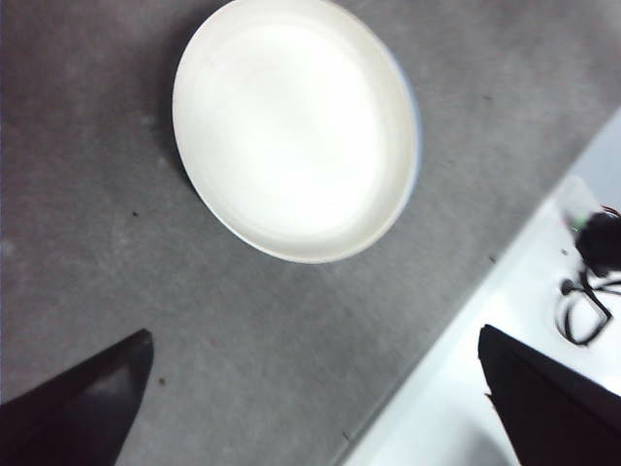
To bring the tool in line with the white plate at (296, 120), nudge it left.
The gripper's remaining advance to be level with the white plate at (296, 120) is 26.7 centimetres.
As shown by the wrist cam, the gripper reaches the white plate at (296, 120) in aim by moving up.
